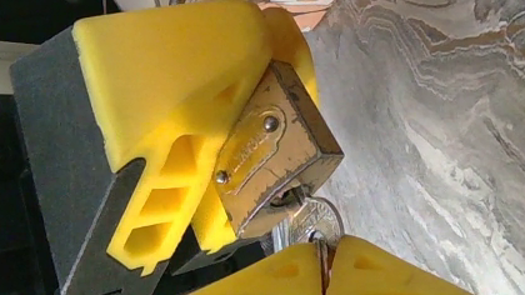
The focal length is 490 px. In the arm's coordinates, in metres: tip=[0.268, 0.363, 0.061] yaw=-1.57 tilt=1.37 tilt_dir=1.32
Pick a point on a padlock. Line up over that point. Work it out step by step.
Padlock: at (276, 145)
Going straight down, the gripper lands at: (513, 240)
Gap right in the picture ≈ -0.009 m
Gap up in the picture ≈ 0.023 m
Picture right, in the arm's axes = (cos(yaw), sin(yaw)) = (cos(-1.57), sin(-1.57)) = (0.001, -1.000)
Picture up, in the arm's axes = (-sin(yaw), cos(yaw)) = (1.000, 0.001)
Move = gap right × picture right + gap up × picture up = -0.009 × (0.001, -1.000) + 0.023 × (1.000, 0.001) = (0.023, 0.009) m
Goal = tip + move = (0.268, 0.363) + (0.023, 0.009) = (0.291, 0.372) m
Length of the move = √(0.023² + 0.009²) = 0.025 m
Lined up to begin with (within 0.02 m)? 0.025 ≥ 0.02, so no
